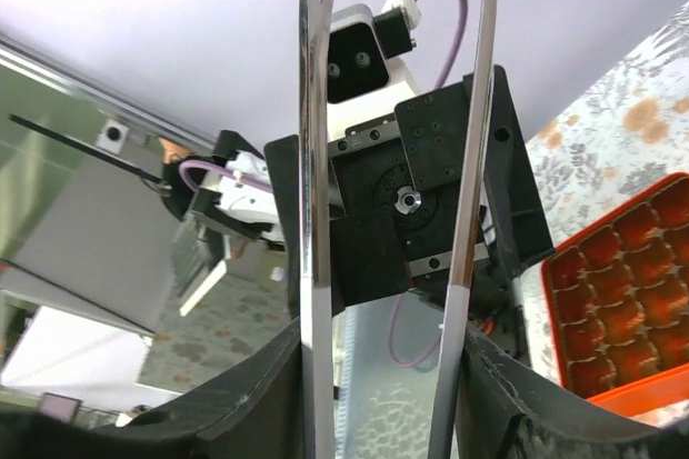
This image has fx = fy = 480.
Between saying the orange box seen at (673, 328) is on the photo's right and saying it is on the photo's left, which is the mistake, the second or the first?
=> the second
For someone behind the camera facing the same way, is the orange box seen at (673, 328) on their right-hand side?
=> yes
